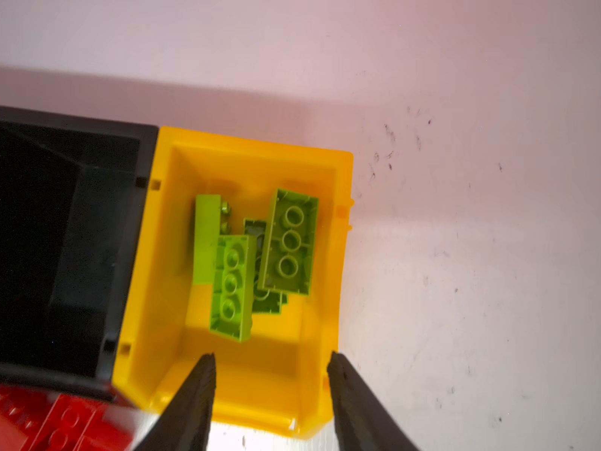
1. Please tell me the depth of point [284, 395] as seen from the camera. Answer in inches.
7.3 inches
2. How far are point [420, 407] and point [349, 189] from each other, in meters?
0.186 meters
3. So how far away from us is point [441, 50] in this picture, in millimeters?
265 millimeters
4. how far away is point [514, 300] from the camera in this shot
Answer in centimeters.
23.8 centimeters
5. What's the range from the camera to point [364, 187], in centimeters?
23.9 centimeters
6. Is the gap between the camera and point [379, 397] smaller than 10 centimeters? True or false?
False
